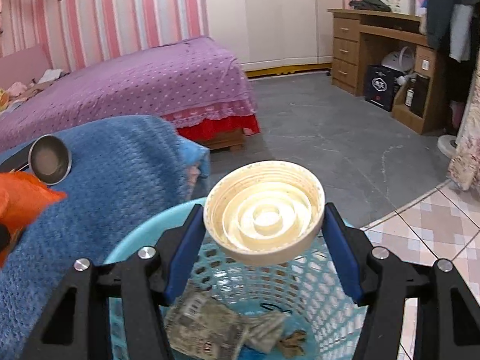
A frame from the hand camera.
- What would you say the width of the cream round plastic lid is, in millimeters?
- around 59 mm
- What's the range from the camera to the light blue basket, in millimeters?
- around 263 mm
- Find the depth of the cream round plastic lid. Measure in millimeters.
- around 116 mm
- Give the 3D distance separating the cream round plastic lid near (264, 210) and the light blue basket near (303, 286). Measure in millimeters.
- around 217 mm
